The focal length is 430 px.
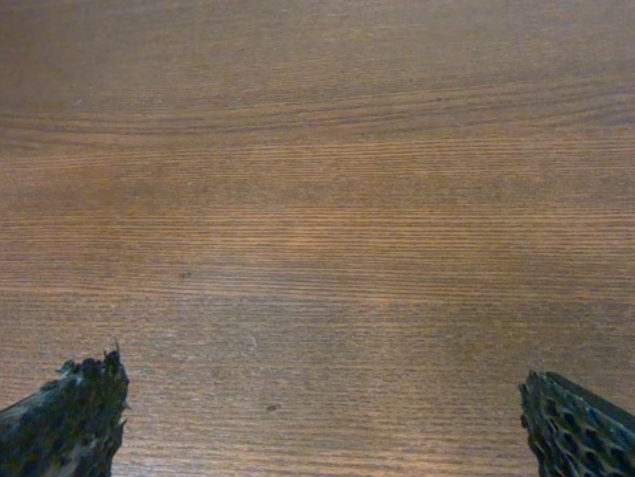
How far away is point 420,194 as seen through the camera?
0.716 ft

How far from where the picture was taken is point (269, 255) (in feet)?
0.712

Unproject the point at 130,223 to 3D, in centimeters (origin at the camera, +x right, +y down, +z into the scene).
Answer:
(-10.5, -0.8, 24.4)

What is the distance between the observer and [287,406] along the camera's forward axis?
0.591 ft

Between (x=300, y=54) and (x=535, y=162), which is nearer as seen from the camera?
(x=535, y=162)

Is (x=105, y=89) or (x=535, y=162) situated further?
(x=105, y=89)

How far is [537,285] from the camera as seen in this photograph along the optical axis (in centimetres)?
18.4

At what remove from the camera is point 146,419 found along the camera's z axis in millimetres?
189

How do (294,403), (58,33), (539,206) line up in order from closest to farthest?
(294,403)
(539,206)
(58,33)

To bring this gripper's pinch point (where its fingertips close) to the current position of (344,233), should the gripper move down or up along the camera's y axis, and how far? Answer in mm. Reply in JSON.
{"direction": "up", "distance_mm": 36}

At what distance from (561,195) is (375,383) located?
127 millimetres

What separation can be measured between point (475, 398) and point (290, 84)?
21.0cm

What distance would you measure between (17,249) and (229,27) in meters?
0.205

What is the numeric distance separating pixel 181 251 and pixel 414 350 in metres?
0.129

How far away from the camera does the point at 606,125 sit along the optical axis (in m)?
0.217

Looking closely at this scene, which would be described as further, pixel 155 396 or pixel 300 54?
pixel 300 54

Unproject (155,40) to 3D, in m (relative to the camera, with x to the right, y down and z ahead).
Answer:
(-0.122, -0.149, 0.326)

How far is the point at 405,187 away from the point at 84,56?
0.275 meters

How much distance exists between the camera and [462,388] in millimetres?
170

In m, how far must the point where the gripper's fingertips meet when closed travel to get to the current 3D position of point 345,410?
0.088

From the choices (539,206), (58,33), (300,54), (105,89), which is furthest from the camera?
(58,33)

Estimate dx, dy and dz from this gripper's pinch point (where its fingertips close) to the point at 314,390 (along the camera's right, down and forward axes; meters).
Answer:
(-0.004, 0.030, 0.086)

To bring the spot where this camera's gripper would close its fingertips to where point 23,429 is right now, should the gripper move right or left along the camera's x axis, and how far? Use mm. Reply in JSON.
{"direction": "left", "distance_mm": 49}

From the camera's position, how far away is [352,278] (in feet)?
0.665

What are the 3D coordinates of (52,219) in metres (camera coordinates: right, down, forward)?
(-0.156, -0.011, 0.256)

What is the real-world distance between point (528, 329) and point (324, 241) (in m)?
0.100

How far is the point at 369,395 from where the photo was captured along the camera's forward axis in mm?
176
